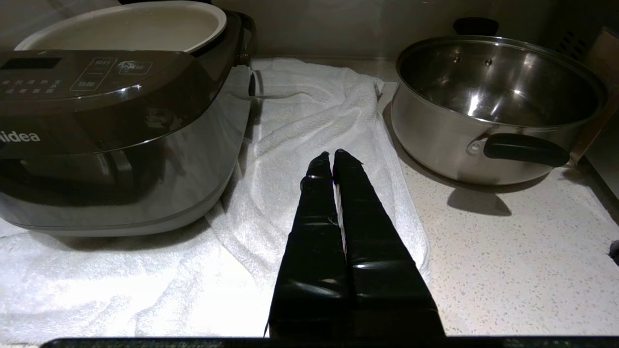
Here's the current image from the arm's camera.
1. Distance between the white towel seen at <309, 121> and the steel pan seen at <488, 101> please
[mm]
289 mm
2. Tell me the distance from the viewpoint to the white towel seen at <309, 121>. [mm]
495 mm
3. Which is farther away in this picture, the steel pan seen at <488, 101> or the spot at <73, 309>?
The steel pan seen at <488, 101>
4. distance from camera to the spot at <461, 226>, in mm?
376 mm
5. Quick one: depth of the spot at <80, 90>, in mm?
215 mm
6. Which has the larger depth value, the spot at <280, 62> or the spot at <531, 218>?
The spot at <280, 62>
